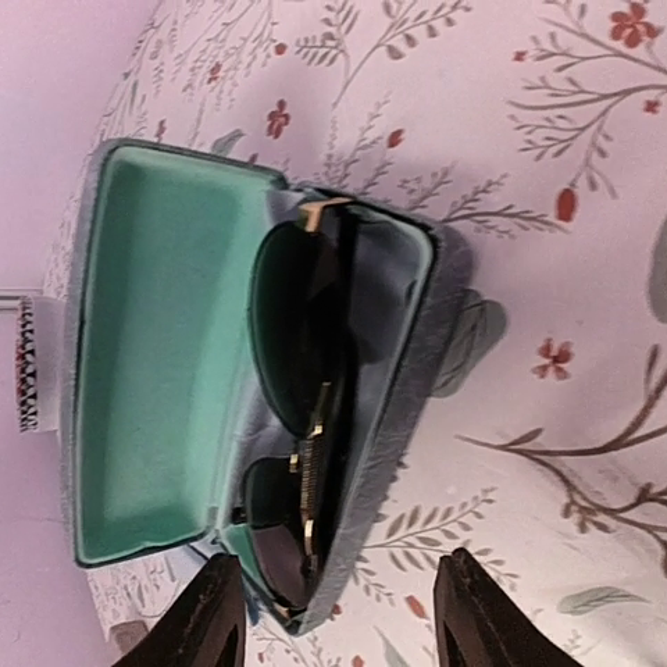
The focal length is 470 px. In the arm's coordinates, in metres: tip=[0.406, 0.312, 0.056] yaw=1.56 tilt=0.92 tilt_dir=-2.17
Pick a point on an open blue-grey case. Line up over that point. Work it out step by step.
Open blue-grey case: at (425, 341)
Going straight down, the gripper lands at: (462, 513)
Error right in the image ≈ -0.005 m
Error up in the image ≈ 0.050 m
Image right, in the arm's axes = (cos(yaw), sin(yaw)) = (cos(1.56), sin(1.56)) = (0.011, 1.000)
Image up, in the arm's axes = (-sin(yaw), cos(yaw)) = (-1.000, 0.011)
Move = error right × image right + error up × image up = -0.005 × (0.011, 1.000) + 0.050 × (-1.000, 0.011) = (-0.050, -0.004) m
Target = tip + move = (0.406, 0.312) + (-0.050, -0.004) = (0.356, 0.308) m
Distance to move = √((-0.050)² + (-0.004)²) = 0.050 m
Lined up already (within 0.02 m)? 0.050 ≥ 0.02, so no
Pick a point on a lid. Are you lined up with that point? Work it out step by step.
Lid: at (157, 361)
Going straight down, the gripper lands at: (462, 513)
Error right in the image ≈ -0.084 m
Error up in the image ≈ 0.044 m
Image right, in the arm's axes = (cos(yaw), sin(yaw)) = (cos(1.56), sin(1.56)) = (0.011, 1.000)
Image up, in the arm's axes = (-sin(yaw), cos(yaw)) = (-1.000, 0.011)
Move = error right × image right + error up × image up = -0.084 × (0.011, 1.000) + 0.044 × (-1.000, 0.011) = (-0.045, -0.084) m
Target = tip + move = (0.406, 0.312) + (-0.045, -0.084) = (0.361, 0.228) m
Distance to move = √((-0.045)² + (-0.084)²) = 0.095 m
Lined up (within 0.02 m)? 0.095 ≥ 0.02, so no
